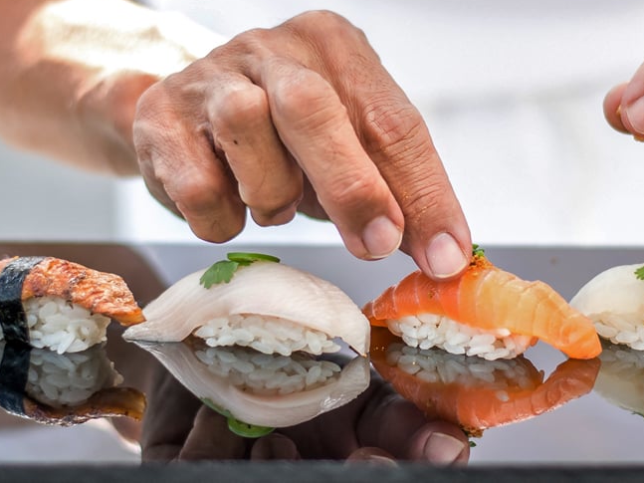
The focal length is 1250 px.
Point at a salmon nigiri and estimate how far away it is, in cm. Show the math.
Pixel: (483, 315)
Endpoints: (369, 303), (593, 328)
Span in pixels = sqrt((593 - 369)^2 + (328 - 303)^2) = 225 px
Physical span ≈ 7.0 cm
Distance = focal length * physical span / span in pixels = 1250 * 7.0 / 225 = 38.9 cm
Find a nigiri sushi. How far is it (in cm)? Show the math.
Pixel: (255, 310)
Endpoints: (146, 305), (366, 320)
Span in pixels = sqrt((366 - 146)^2 + (320 - 305)^2) = 221 px
Physical span ≈ 6.9 cm
Distance = focal length * physical span / span in pixels = 1250 * 6.9 / 221 = 39.0 cm
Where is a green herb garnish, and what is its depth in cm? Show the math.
Pixel: (231, 267)
Endpoints: (201, 279), (278, 257)
Span in pixels = sqrt((278 - 201)^2 + (279 - 257)^2) = 80 px
Physical span ≈ 2.5 cm
Distance = focal length * physical span / span in pixels = 1250 * 2.5 / 80 = 39.1 cm
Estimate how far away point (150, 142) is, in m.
0.394
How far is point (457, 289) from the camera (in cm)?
39.0
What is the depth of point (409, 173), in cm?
38.7
